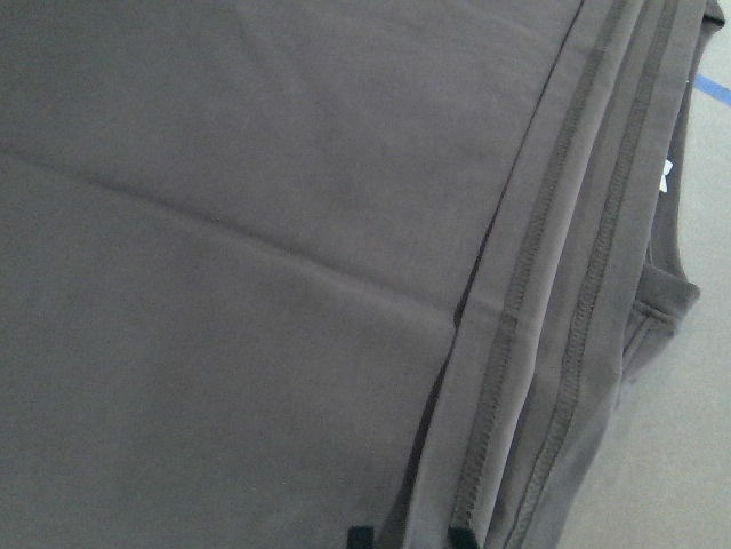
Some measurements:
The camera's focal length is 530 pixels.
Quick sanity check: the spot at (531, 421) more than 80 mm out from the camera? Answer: Yes.
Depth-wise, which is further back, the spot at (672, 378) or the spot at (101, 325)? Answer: The spot at (672, 378).
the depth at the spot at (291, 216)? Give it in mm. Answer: 209 mm.
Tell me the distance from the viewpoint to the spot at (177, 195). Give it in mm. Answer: 204 mm.
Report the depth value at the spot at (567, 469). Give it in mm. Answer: 195 mm.
